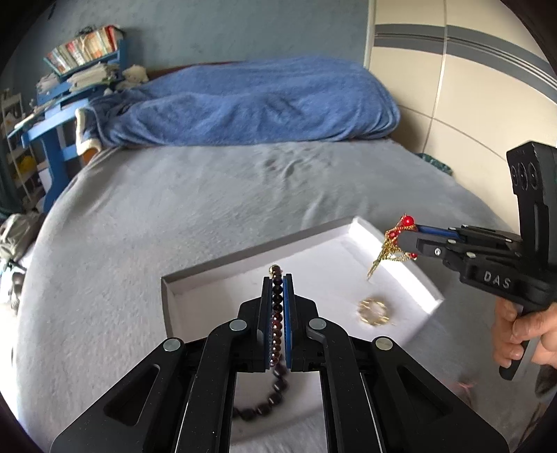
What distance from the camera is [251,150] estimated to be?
0.641 metres

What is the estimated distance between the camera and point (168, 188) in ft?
1.400

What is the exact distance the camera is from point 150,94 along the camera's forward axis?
0.729 meters

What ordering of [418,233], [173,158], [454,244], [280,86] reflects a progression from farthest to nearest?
[280,86] > [173,158] > [418,233] > [454,244]

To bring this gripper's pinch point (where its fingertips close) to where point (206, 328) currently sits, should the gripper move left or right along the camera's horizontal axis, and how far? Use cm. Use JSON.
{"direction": "left", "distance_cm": 7.8}

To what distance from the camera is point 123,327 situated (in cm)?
18.8

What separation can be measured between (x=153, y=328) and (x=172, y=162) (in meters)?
0.494

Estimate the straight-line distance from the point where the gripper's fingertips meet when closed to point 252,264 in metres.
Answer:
0.144

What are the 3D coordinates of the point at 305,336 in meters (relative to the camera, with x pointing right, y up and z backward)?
(0.010, -0.039, -0.072)

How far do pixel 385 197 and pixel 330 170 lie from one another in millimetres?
163

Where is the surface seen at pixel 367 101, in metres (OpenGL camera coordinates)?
(0.369, 0.537, -0.723)

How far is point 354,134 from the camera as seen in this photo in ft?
2.556

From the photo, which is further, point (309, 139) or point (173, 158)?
point (309, 139)

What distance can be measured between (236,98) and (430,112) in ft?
4.162

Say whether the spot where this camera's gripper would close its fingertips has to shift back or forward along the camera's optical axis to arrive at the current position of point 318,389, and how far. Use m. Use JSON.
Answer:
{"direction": "forward", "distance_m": 0.032}

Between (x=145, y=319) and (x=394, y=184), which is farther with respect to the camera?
(x=394, y=184)

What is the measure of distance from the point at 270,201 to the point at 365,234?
0.187 metres

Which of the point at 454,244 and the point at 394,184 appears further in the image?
the point at 394,184

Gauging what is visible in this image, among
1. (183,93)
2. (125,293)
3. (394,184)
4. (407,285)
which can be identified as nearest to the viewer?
(125,293)

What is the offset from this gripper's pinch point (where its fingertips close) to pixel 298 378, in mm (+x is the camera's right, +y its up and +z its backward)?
(20, -109, -42)

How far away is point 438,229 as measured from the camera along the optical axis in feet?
0.504

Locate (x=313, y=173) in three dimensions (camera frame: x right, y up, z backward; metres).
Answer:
(0.088, 0.142, -0.520)

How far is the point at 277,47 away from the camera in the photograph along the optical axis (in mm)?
1140

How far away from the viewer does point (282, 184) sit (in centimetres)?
45.7

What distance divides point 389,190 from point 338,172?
0.469ft

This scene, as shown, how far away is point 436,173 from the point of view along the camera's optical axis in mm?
626

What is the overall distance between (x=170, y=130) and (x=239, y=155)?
12.39 inches
